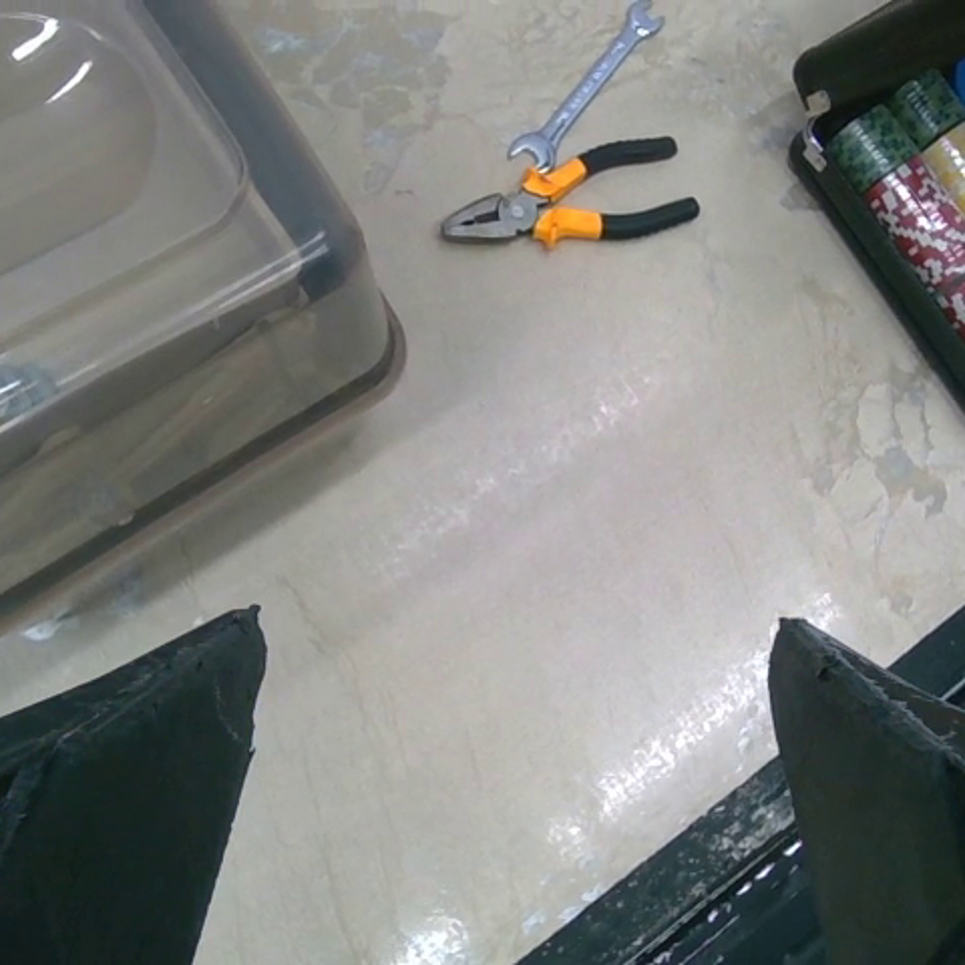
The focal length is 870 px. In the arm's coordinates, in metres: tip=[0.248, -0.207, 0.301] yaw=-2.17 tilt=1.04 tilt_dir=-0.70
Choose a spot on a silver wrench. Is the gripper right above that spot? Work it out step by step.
Silver wrench: pixel (559, 121)
Going straight down, the gripper lands at: (441, 648)
Gap right in the image: about 0.056 m
Gap up in the image: about 0.287 m
Image right, in the arm's axes = (cos(yaw), sin(yaw)) = (cos(-2.17), sin(-2.17)) = (-0.564, -0.826)
Image up, in the arm's axes = (-sin(yaw), cos(yaw)) = (0.826, -0.564)
Move = gap right * image right + gap up * image up = 0.056 * (-0.564, -0.826) + 0.287 * (0.826, -0.564) = (0.205, -0.208) m
Target = tip + move = (0.248, -0.207) + (0.205, -0.208) = (0.453, -0.415) m
Distance to move = sqrt(0.205^2 + (-0.208)^2) = 0.292 m
Lined up (within 0.02 m)? 0.292 >= 0.02, so no
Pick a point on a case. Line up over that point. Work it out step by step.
Case: pixel (45, 306)
Going straight down, the gripper lands at: (441, 648)
Gap right in the image: about -0.111 m
Gap up in the image: about 0.081 m
Image right, in the arm's axes = (cos(yaw), sin(yaw)) = (cos(-2.17), sin(-2.17)) = (-0.564, -0.826)
Image up, in the arm's axes = (-sin(yaw), cos(yaw)) = (0.826, -0.564)
Move = gap right * image right + gap up * image up = -0.111 * (-0.564, -0.826) + 0.081 * (0.826, -0.564) = (0.130, 0.046) m
Target = tip + move = (0.248, -0.207) + (0.130, 0.046) = (0.378, -0.161) m
Distance to move = sqrt(0.130^2 + 0.046^2) = 0.138 m
Lined up before moving (within 0.02 m)? 0.138 >= 0.02, so no
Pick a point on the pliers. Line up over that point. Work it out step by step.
Pliers: pixel (505, 216)
Going straight down, the gripper lands at: (441, 648)
Gap right in the image: about 0.026 m
Gap up in the image: about 0.223 m
Image right, in the arm's axes = (cos(yaw), sin(yaw)) = (cos(-2.17), sin(-2.17)) = (-0.564, -0.826)
Image up, in the arm's axes = (-sin(yaw), cos(yaw)) = (0.826, -0.564)
Move = gap right * image right + gap up * image up = 0.026 * (-0.564, -0.826) + 0.223 * (0.826, -0.564) = (0.170, -0.147) m
Target = tip + move = (0.248, -0.207) + (0.170, -0.147) = (0.418, -0.354) m
Distance to move = sqrt(0.170^2 + (-0.147)^2) = 0.225 m
Lined up before moving (within 0.02 m)? 0.225 >= 0.02, so no
